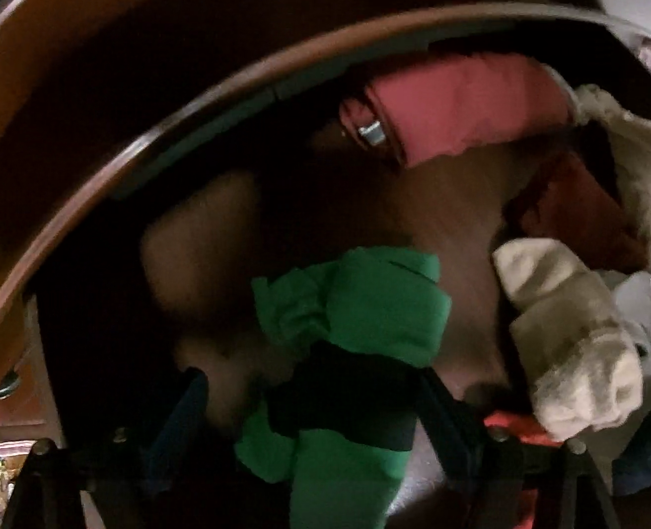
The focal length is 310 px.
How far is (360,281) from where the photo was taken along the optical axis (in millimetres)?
103

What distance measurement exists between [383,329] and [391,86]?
0.097 m

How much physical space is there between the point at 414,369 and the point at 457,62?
0.435 feet

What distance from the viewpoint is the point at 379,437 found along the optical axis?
87mm

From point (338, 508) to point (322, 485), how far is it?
10 mm

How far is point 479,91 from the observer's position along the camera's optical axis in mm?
115

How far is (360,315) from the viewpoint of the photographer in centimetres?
10.1

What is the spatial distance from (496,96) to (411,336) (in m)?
0.123

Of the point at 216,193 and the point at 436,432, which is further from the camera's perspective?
the point at 216,193

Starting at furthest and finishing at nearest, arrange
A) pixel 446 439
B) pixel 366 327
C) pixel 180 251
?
pixel 180 251
pixel 366 327
pixel 446 439

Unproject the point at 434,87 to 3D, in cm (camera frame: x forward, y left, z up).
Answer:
(11.2, -4.8, 7.9)

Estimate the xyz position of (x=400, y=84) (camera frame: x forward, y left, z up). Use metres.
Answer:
(0.110, -0.032, 0.077)

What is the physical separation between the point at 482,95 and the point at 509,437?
142 millimetres

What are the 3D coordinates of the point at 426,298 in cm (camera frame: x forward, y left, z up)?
(10.2, -3.5, -1.1)

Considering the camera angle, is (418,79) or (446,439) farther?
(418,79)

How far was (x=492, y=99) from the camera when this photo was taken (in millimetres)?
117

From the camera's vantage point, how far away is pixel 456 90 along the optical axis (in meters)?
0.114

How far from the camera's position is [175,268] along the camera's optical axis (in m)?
0.134

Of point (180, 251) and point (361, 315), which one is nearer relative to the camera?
point (361, 315)

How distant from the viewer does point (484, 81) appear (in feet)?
0.367

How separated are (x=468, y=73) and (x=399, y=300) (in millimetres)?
110

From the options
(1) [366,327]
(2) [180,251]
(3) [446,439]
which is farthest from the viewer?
(2) [180,251]

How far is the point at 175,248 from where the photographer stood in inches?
5.40
